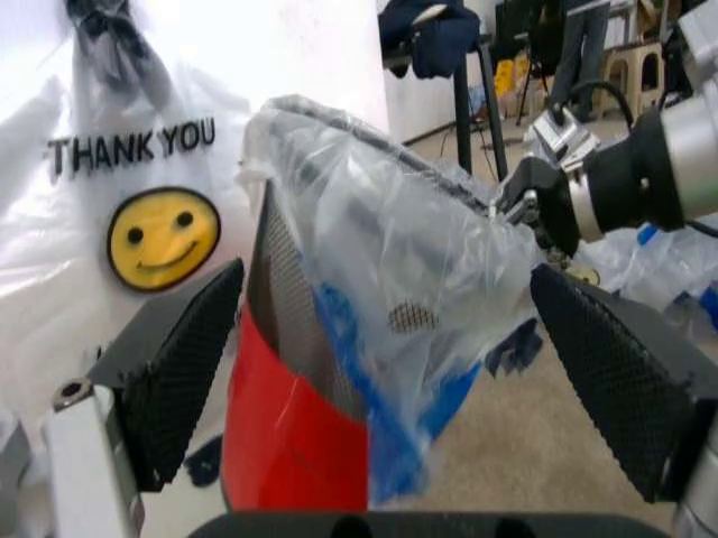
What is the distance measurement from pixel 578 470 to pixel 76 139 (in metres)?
0.75

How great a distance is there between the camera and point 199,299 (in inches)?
3.84

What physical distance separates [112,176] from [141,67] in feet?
0.30

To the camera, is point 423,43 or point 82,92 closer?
point 82,92

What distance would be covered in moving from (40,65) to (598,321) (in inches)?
17.62

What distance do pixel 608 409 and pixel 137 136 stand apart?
0.44 meters

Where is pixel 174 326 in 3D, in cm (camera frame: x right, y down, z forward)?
(-4.4, 1.0, 8.7)

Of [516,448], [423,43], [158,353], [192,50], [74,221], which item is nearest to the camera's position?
[158,353]

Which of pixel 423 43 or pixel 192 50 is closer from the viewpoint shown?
pixel 192 50

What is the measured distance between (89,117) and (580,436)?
2.576 feet

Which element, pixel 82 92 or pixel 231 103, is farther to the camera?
pixel 231 103

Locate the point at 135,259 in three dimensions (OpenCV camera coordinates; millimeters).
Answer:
(-240, -10, 389)

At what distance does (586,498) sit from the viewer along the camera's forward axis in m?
0.55

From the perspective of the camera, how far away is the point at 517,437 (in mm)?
663

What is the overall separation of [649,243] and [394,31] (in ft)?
2.65

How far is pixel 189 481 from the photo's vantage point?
460 millimetres

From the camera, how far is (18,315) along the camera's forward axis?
31.8 centimetres

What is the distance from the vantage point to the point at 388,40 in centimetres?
113.5

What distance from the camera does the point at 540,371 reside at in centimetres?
78.9

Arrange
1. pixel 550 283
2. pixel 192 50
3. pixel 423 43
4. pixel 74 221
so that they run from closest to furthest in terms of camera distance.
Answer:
1. pixel 550 283
2. pixel 74 221
3. pixel 192 50
4. pixel 423 43

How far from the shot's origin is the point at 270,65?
526 millimetres

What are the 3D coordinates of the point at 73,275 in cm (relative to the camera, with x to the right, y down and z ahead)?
(-27.3, 0.3, 34.4)

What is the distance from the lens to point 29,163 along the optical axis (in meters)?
0.32
